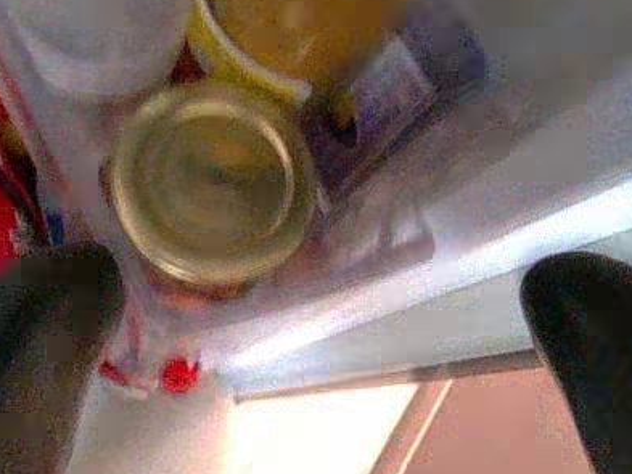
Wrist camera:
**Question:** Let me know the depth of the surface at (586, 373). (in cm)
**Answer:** 8.9 cm

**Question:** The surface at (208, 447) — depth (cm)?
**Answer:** 69.7 cm

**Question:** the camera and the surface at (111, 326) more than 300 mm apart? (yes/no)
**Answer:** no

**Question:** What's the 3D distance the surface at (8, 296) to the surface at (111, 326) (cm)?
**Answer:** 3.2 cm

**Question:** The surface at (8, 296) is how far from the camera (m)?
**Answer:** 0.075 m

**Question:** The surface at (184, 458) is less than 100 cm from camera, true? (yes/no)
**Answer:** yes

